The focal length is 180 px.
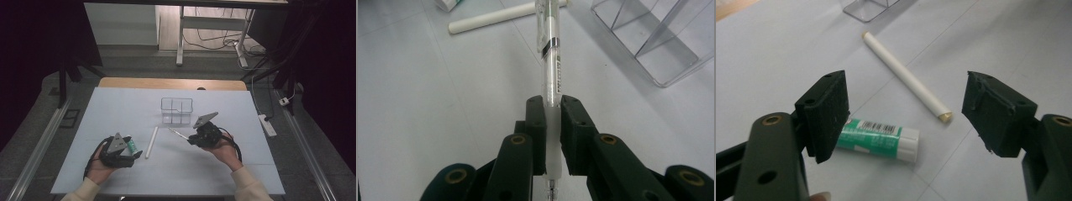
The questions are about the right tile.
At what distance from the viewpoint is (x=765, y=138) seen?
0.211 ft

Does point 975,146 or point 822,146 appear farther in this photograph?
point 975,146

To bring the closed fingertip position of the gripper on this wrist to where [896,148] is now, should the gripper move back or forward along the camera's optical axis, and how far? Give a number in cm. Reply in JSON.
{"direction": "forward", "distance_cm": 2.7}

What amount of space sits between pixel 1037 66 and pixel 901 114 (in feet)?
0.488

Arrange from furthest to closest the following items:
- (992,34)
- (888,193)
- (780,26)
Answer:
1. (780,26)
2. (992,34)
3. (888,193)

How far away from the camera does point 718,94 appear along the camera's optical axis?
0.208 meters

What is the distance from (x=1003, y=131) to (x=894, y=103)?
11.2cm

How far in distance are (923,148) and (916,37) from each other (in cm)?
13.7

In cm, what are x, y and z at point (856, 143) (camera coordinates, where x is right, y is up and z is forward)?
(-3.0, -3.3, 14.1)

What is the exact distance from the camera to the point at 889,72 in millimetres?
201

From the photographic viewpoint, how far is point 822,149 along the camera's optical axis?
0.266 feet

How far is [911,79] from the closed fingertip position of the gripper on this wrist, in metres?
0.075

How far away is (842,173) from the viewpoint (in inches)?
5.90

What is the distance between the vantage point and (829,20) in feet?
0.860

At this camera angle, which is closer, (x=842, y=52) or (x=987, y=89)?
(x=987, y=89)

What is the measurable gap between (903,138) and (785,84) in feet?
0.507

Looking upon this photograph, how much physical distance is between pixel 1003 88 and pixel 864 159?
117 mm

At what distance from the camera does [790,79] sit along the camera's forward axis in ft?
0.689

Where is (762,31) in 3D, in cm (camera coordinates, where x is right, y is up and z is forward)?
(-19.4, 10.2, 26.4)

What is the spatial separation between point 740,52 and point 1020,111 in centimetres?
31.9

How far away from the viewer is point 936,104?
16.2 cm

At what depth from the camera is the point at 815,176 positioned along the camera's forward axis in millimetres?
150

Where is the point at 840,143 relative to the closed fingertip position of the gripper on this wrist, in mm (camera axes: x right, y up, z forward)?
(-47, -39, 38)

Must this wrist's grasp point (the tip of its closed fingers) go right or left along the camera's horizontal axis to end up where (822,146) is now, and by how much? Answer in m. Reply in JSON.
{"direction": "left", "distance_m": 0.037}

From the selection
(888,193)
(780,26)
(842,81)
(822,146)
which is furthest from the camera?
(780,26)

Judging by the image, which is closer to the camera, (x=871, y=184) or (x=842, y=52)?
(x=871, y=184)

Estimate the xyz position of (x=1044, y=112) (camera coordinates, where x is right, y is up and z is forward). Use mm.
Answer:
(132, -11, 159)
